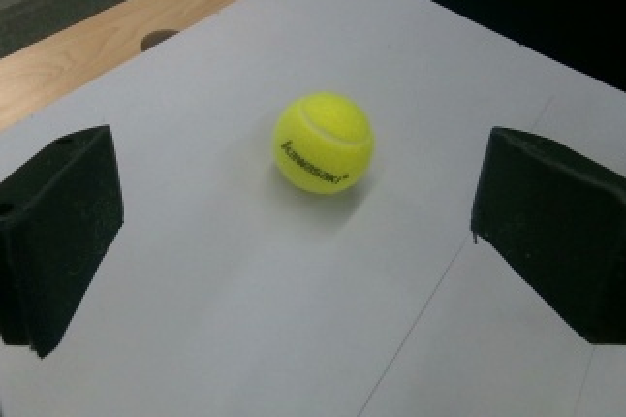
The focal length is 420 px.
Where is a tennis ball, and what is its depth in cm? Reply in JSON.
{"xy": [324, 136], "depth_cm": 24.9}
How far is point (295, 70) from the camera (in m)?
0.376
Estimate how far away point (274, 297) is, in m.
0.246
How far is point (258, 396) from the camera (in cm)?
21.3
